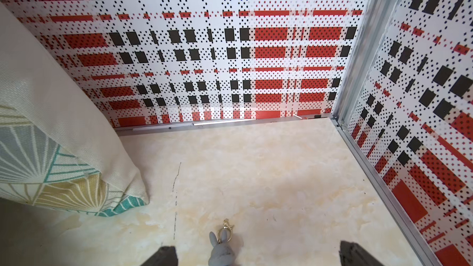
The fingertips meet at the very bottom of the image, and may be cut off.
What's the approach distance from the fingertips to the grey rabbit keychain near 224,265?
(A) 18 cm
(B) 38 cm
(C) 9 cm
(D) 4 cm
(C)
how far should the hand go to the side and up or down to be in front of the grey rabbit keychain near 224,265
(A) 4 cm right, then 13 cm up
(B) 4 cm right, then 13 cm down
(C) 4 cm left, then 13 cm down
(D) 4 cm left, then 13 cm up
(C)
